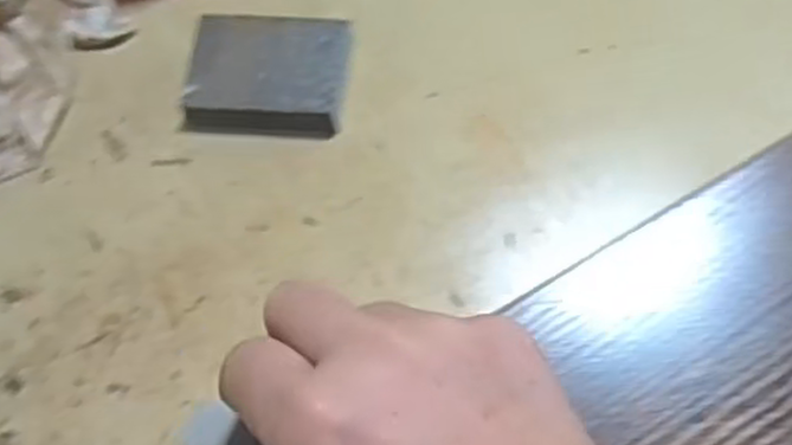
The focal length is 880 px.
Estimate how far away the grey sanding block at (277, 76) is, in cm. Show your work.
Edges: (186, 75), (349, 74)
Actual size ≈ 10.2 cm
Apparent size = √((349 − 186)² + (75 − 74)²) = 163 px
Depth = focal length × actual size ÷ apparent size = 880 × 10.2 ÷ 163 = 55.1 cm
